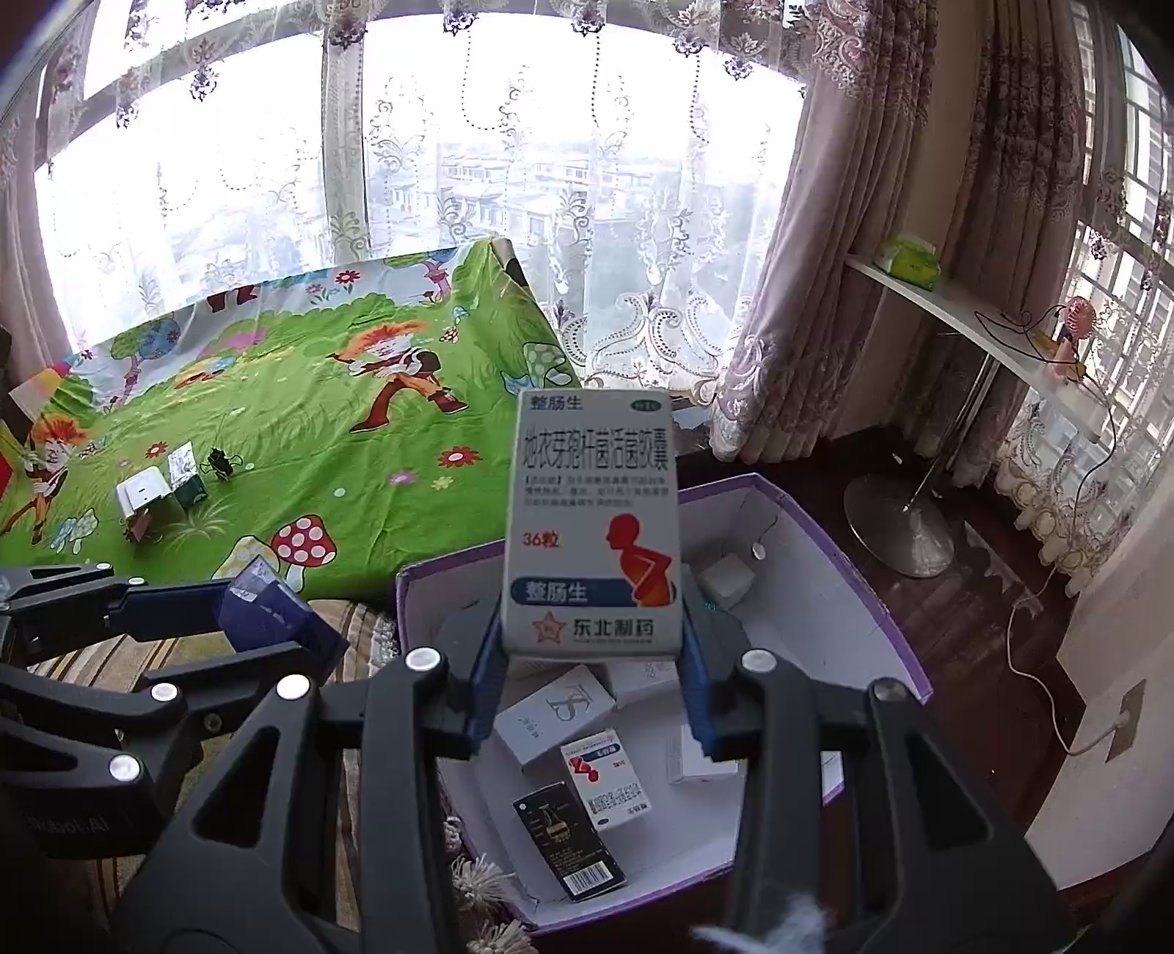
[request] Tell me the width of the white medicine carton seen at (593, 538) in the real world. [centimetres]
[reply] approximately 3.9 cm
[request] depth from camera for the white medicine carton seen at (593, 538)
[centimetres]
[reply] approximately 10.1 cm
